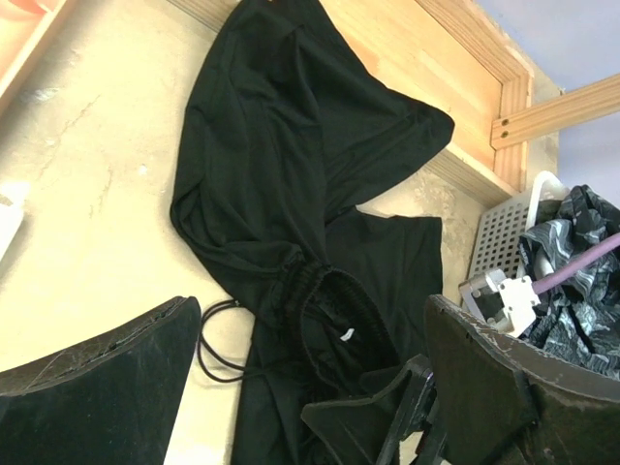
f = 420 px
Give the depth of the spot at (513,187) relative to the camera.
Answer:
Approx. 0.567 metres.
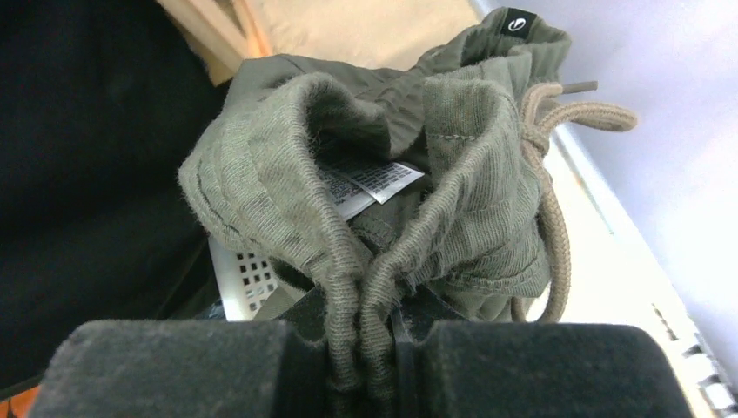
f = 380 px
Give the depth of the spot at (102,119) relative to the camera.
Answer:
Approx. 0.201 metres.
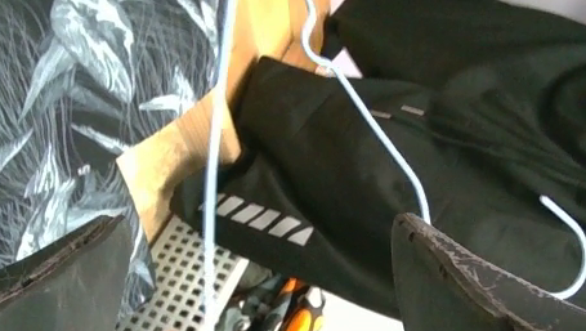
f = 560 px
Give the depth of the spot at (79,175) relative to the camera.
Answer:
Approx. 0.362 metres.
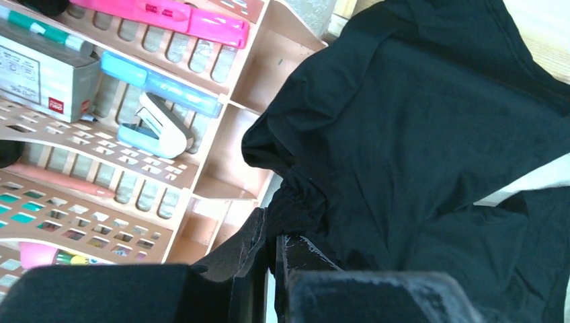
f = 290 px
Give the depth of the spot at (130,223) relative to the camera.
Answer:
Approx. 0.300 metres.
